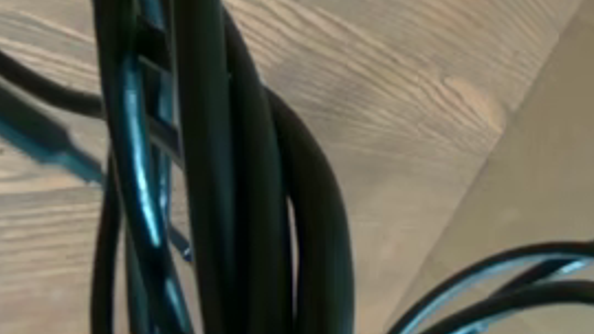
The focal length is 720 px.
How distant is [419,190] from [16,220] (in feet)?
1.78

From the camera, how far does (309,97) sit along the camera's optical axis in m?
0.60

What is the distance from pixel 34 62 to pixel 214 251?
13.42 inches

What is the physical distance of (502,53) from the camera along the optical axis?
84.5cm

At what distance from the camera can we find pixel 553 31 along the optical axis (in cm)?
92.6

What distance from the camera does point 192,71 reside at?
8.4 centimetres

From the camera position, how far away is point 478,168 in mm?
982

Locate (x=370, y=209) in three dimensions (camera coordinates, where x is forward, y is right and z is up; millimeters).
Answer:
(805, 82, -48)

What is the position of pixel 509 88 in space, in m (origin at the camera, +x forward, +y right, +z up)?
(0.912, 0.268, 0.099)

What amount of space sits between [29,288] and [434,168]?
1.745 feet

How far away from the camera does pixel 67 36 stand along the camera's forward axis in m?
0.39

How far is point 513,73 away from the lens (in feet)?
2.94

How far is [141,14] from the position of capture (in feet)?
0.36

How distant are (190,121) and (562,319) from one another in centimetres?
93.4

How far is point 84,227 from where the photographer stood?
48.5 centimetres

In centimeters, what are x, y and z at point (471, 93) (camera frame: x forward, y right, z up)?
(83.9, 20.3, 8.6)

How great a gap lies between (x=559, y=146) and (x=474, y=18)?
0.941ft
